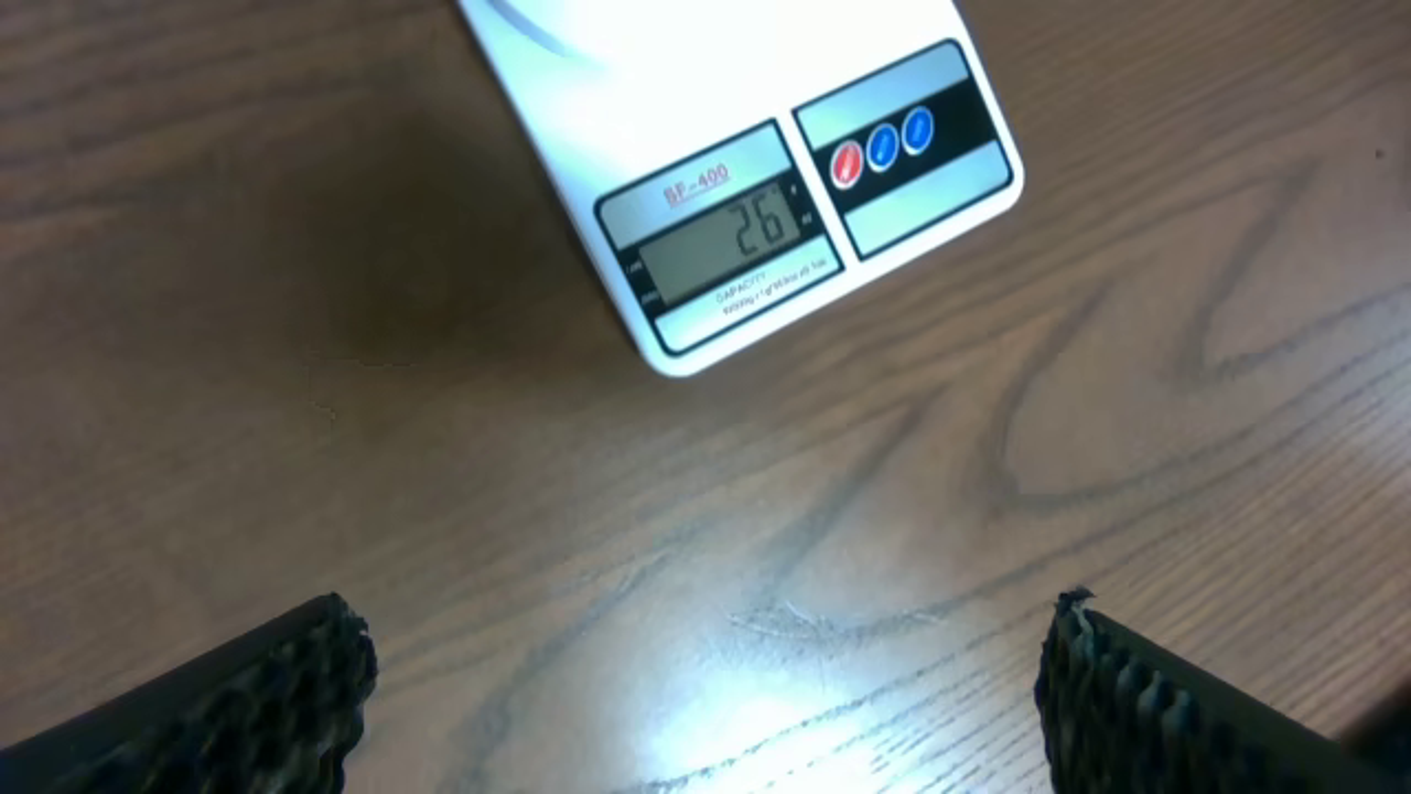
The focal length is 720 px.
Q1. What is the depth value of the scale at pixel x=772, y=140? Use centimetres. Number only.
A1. 23.4

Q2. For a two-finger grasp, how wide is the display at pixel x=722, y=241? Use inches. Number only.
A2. 0.8

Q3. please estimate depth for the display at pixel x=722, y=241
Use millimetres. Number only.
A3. 232

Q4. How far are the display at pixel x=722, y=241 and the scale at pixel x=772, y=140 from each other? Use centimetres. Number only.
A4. 3.8

